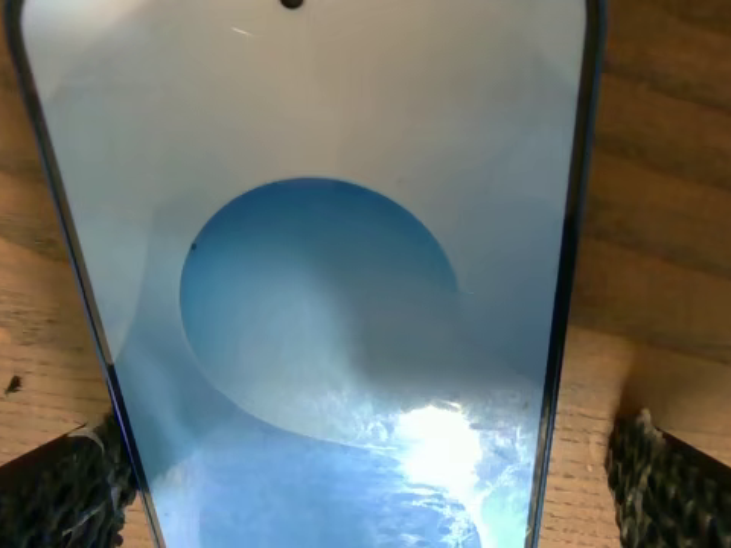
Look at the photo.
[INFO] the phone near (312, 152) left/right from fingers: Left 0.8 cm
